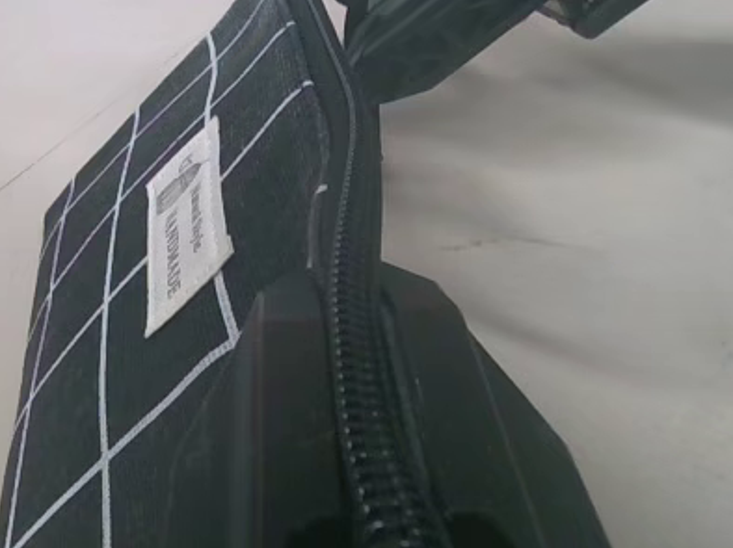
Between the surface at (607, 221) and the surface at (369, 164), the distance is 119 mm.
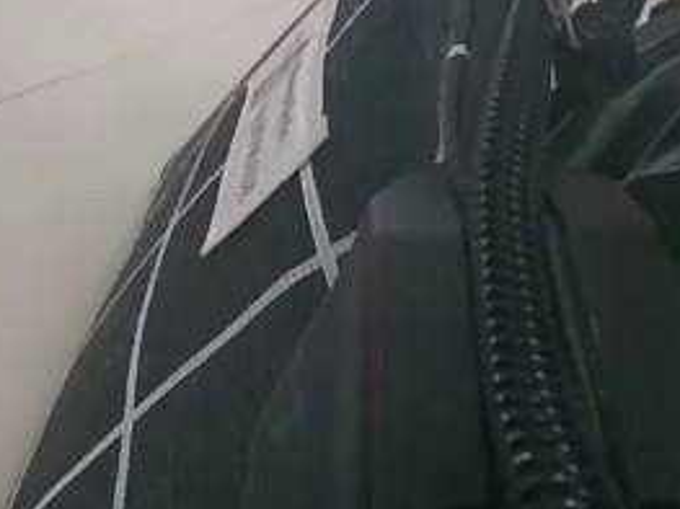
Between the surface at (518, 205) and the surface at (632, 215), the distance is 9 mm.
